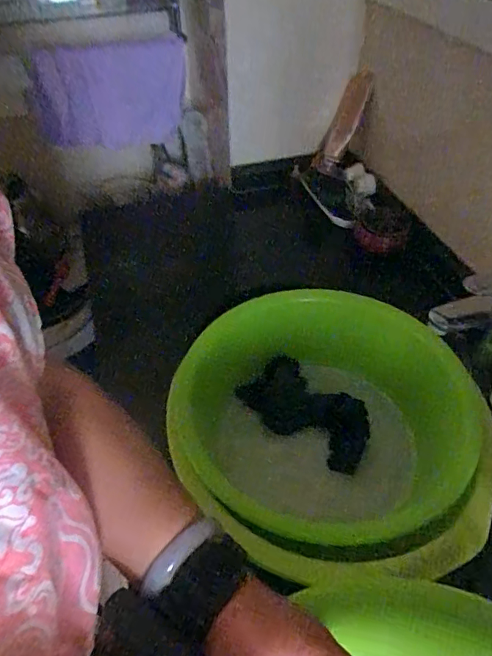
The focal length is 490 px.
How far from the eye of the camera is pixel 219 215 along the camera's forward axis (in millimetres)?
1119

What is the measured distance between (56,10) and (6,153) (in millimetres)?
320

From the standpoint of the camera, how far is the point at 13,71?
1041 mm

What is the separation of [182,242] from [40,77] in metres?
0.454

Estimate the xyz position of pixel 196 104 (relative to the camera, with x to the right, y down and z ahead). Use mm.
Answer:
(-104, -467, 1026)

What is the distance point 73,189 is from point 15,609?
107.4 cm

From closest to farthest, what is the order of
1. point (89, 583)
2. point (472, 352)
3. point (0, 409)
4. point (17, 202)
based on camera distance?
1. point (0, 409)
2. point (89, 583)
3. point (472, 352)
4. point (17, 202)

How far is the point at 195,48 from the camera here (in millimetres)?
957

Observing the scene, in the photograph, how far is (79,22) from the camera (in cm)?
98.8

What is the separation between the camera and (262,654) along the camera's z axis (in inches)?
11.14

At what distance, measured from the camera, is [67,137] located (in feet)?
3.615

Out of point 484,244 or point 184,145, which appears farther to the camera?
point 184,145

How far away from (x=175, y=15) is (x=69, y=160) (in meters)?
0.388

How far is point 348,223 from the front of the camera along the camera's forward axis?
902 millimetres

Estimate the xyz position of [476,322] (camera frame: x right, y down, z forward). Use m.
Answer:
(0.280, -0.007, 0.596)

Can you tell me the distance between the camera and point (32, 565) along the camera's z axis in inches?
9.69

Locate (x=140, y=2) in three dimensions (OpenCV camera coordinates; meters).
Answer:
(-0.211, -0.649, 0.978)

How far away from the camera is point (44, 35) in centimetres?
100.3

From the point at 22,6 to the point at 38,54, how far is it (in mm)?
86

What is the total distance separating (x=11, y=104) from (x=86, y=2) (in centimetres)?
27.0

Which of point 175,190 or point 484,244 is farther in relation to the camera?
point 175,190

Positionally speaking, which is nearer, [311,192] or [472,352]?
[472,352]

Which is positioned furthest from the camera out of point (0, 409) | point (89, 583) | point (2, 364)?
point (89, 583)
